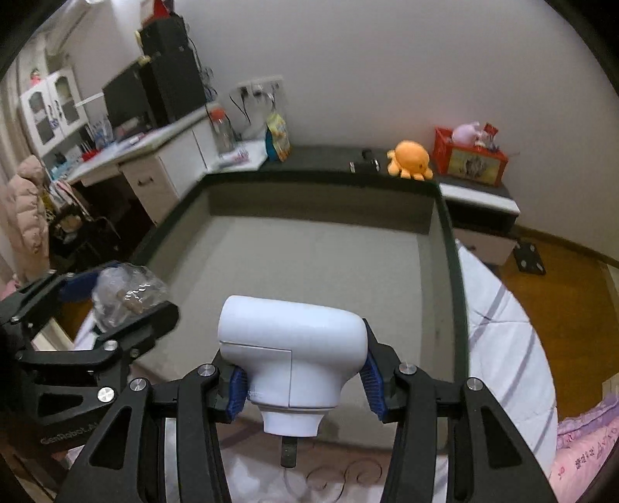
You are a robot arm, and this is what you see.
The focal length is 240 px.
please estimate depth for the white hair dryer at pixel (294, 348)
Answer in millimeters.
About 76 millimeters.
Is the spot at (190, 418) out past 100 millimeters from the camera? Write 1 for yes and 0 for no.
0
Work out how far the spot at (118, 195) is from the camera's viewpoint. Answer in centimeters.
About 171.9 centimeters.
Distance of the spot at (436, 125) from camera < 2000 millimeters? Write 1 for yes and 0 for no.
1
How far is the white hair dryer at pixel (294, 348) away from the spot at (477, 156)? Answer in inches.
About 42.7 inches.
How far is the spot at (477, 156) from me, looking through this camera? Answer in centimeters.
About 72.2 centimeters.
